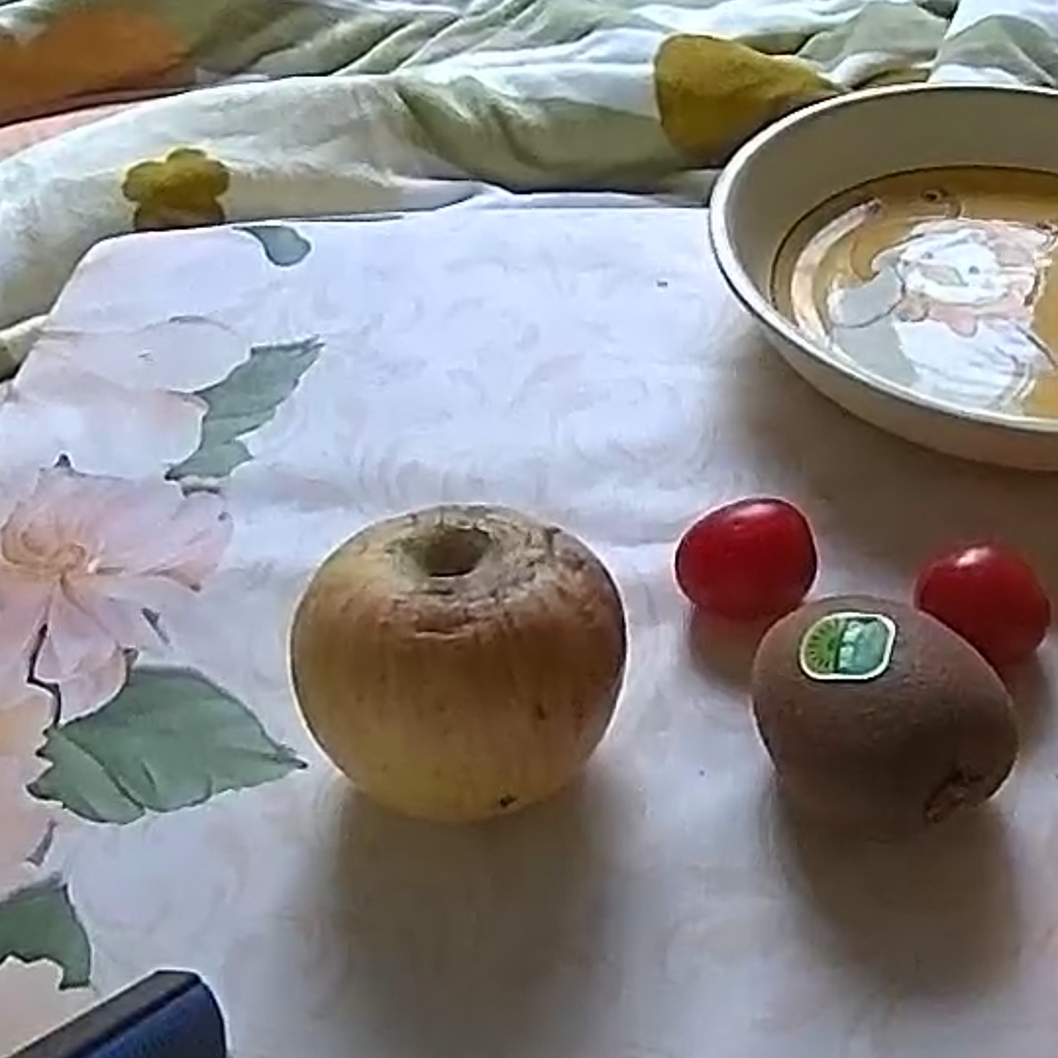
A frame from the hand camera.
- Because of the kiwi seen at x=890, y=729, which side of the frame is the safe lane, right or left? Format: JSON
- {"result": "left"}
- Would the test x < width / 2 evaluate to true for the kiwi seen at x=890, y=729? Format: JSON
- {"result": "no"}
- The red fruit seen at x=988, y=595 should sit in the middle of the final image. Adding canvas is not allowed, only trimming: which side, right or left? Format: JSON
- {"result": "left"}
